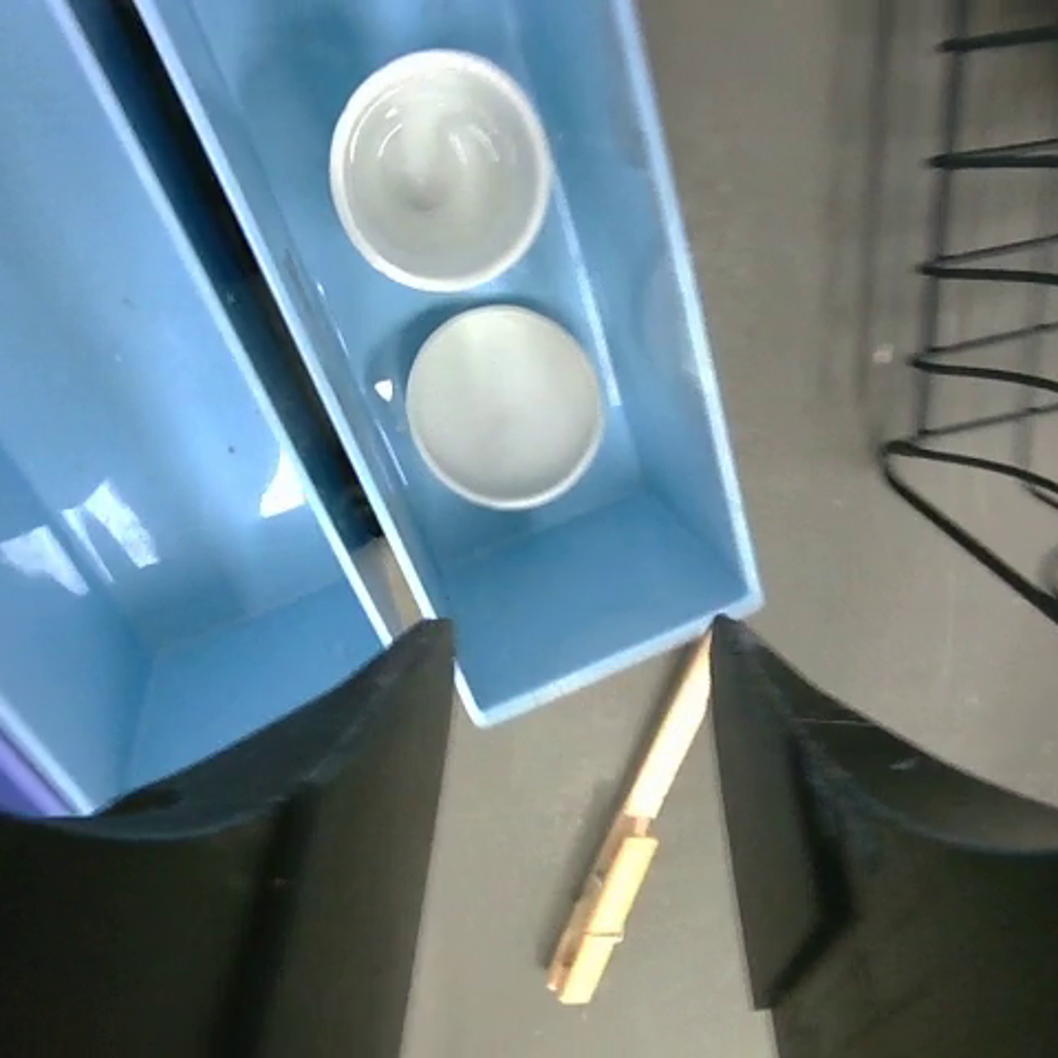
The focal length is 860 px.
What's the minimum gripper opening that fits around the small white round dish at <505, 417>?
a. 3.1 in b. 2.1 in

b

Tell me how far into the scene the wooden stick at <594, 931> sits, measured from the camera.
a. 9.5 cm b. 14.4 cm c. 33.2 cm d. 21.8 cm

c

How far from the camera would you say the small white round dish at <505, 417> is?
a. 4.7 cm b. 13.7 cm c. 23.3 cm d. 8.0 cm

c

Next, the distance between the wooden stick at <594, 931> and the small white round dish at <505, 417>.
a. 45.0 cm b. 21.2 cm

b

